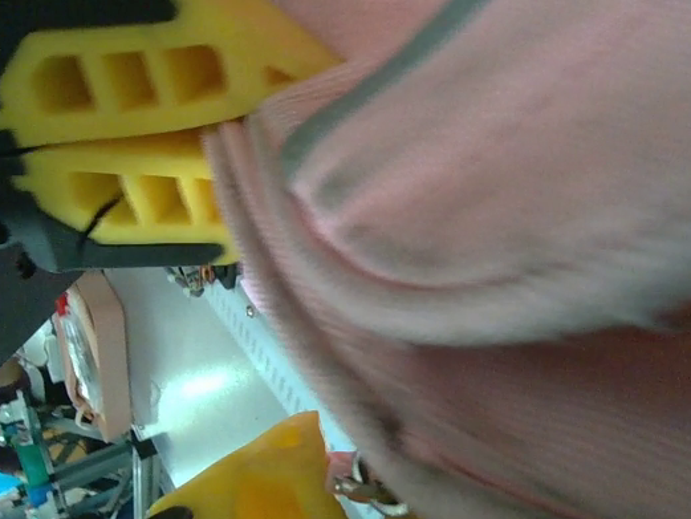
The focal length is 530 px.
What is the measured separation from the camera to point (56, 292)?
138 millimetres

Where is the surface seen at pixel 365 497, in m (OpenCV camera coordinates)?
(0.003, 0.031, 0.067)

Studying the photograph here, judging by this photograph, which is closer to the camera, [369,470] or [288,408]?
[369,470]

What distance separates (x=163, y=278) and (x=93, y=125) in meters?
0.511

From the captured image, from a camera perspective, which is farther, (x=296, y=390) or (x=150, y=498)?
(x=150, y=498)

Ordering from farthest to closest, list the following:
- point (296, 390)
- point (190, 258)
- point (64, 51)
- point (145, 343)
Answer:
point (145, 343) → point (296, 390) → point (190, 258) → point (64, 51)

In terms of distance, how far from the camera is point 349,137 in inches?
3.27

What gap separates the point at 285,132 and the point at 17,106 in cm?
5.0

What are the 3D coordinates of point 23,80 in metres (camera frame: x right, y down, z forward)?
(-0.058, -0.032, 0.094)

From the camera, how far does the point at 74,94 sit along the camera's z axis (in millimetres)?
101

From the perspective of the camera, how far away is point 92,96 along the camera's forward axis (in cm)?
10.2

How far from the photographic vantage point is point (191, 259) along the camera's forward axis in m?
0.118

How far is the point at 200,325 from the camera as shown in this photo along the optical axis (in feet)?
1.715

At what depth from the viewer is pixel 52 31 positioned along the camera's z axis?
9.1 cm

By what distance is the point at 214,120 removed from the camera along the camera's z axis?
0.339ft

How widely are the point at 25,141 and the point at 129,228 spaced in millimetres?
25

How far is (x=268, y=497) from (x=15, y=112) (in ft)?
0.268

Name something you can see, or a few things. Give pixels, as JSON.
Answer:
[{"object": "backpack", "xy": [551, 197]}]
